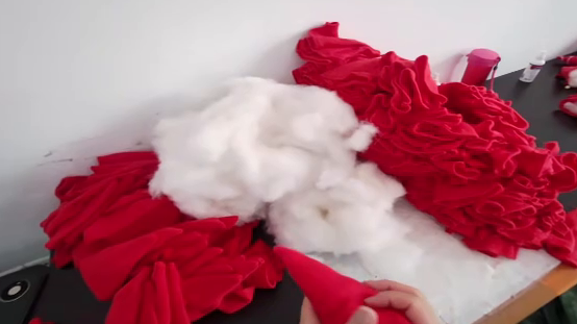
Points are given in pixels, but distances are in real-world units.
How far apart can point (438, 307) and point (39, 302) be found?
66.1 centimetres

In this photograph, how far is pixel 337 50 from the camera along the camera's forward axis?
58.1 centimetres

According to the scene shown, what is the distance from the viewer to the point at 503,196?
1.743 feet

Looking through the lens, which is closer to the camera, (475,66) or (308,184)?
(308,184)

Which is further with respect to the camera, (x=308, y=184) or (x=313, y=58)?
(x=313, y=58)

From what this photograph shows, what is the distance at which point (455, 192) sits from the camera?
21.72 inches

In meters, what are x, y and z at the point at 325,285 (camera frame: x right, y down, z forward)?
(0.033, 0.143, 0.310)

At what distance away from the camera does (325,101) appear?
19.74 inches

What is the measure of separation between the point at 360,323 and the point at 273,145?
327mm

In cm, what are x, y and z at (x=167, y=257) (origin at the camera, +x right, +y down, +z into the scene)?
(-18.4, 19.0, 53.0)

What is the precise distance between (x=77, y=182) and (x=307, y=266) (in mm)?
513

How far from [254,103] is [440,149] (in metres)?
0.294

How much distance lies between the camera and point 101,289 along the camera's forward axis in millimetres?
521

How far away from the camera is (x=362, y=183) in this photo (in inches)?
20.46

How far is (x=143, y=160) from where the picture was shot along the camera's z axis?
644mm

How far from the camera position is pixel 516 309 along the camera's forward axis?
522 mm

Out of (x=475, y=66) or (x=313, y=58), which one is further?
(x=475, y=66)

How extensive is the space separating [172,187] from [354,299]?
0.346m

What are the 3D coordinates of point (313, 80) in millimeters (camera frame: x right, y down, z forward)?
(48, -208, 603)

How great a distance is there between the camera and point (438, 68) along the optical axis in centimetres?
90.8

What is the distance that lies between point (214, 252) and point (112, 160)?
12.56 inches
